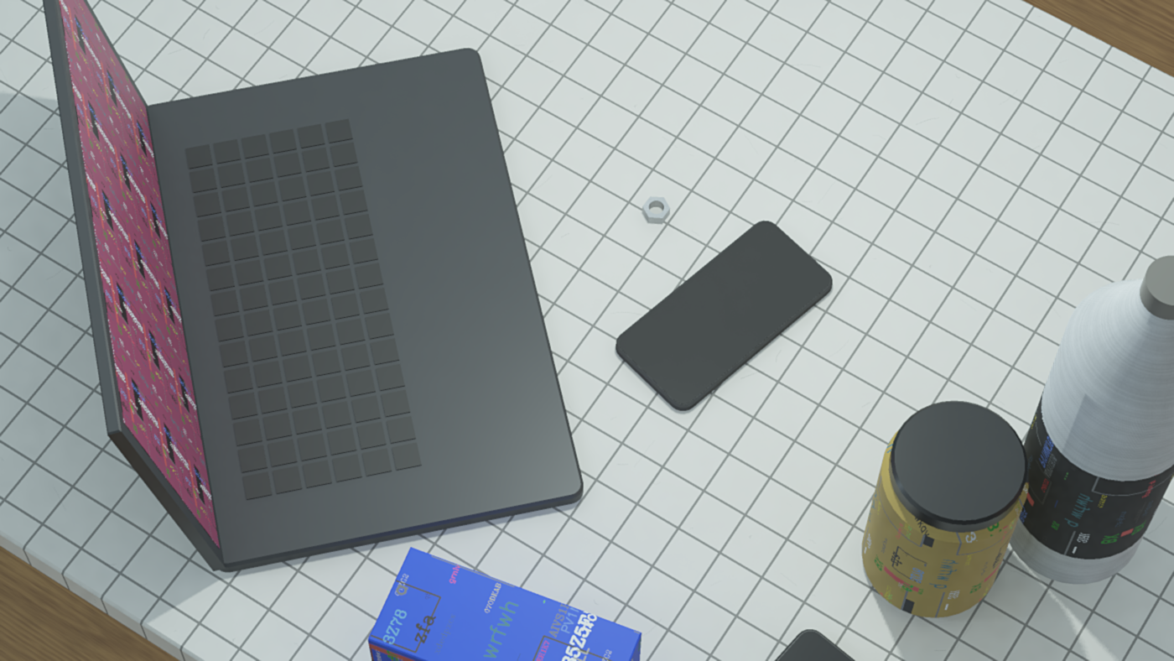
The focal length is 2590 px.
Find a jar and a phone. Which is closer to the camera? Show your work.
Jar: pixel (944, 508), depth ~ 147.3 cm
Phone: pixel (724, 315), depth ~ 168.3 cm
Compare the depths: 147.3 < 168.3
Closer: jar
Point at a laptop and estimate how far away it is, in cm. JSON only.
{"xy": [311, 302], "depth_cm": 168.0}
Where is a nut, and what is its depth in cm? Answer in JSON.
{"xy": [656, 203], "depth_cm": 172.6}
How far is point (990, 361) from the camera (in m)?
1.678
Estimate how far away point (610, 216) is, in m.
1.726
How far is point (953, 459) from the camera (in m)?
1.487
